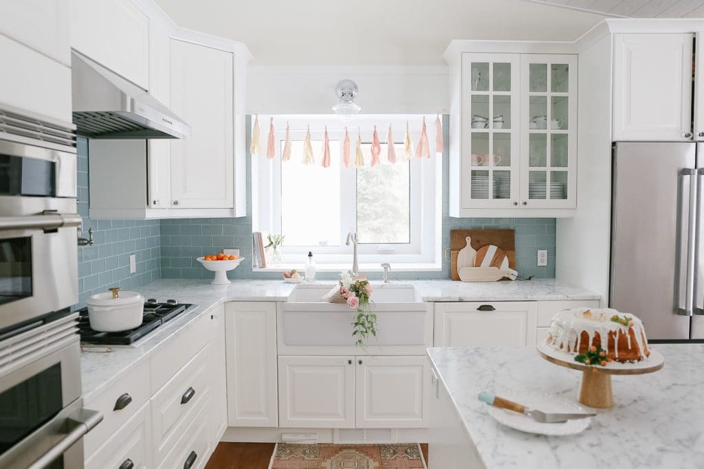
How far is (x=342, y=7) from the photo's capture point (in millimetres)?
2980

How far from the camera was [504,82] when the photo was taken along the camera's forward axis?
3.05m

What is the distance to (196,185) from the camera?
2801mm

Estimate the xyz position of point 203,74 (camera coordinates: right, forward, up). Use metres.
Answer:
(-0.86, 2.80, 0.93)

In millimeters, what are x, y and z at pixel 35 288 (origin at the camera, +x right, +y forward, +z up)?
(-688, 1056, -117)

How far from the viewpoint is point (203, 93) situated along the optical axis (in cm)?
281

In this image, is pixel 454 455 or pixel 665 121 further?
pixel 665 121

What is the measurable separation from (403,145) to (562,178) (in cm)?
111

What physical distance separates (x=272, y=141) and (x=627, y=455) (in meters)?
2.83

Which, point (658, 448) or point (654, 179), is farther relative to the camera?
point (654, 179)

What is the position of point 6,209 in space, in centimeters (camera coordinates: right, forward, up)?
(-69, 97, 5)

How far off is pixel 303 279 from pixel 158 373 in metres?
1.46

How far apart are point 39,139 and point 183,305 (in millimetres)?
1465

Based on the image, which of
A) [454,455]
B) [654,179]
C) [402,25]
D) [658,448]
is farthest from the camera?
[402,25]

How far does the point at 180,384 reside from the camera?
2082mm

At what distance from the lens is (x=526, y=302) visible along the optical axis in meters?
2.81

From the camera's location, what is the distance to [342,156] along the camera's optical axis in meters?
3.56

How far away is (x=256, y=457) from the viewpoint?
2785 millimetres

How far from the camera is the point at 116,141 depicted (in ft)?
8.01

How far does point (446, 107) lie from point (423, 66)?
1.05 ft

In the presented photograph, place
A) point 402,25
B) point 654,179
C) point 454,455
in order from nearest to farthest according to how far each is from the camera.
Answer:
point 454,455
point 654,179
point 402,25

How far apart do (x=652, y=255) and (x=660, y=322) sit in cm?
37

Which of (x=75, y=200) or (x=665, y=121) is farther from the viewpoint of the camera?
(x=665, y=121)
